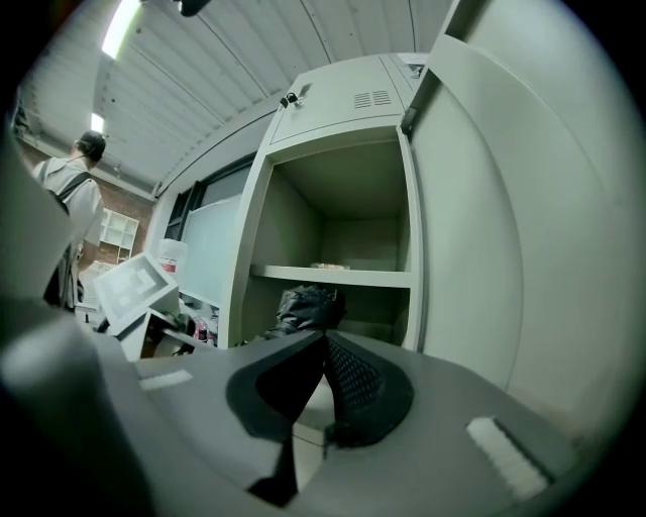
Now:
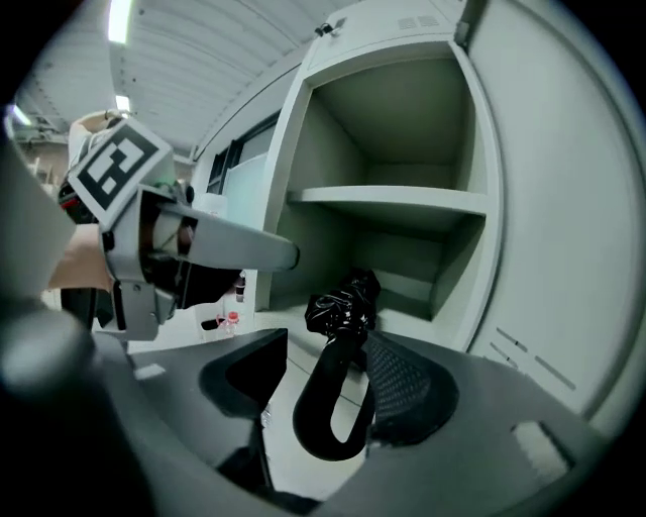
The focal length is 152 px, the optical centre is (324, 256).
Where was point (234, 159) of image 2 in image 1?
[197, 200]
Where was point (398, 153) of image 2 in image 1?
[349, 213]
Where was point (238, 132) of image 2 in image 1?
[203, 174]
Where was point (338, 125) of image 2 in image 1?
[296, 193]
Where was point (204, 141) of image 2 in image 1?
[168, 179]
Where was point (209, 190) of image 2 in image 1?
[168, 231]
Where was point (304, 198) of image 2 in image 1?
[266, 274]
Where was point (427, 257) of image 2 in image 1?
[383, 303]
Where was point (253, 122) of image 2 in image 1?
[218, 166]
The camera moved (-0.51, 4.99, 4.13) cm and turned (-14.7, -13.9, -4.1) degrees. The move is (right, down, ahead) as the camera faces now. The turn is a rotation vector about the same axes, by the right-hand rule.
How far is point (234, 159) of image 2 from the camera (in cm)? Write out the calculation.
Match in image 1: (197, 200)
Lens distortion: too large to triangulate
Depth ≈ 210.8 cm
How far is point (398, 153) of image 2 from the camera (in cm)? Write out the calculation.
Match in image 1: (349, 213)
Lens distortion: too large to triangulate
Depth ≈ 38.5 cm
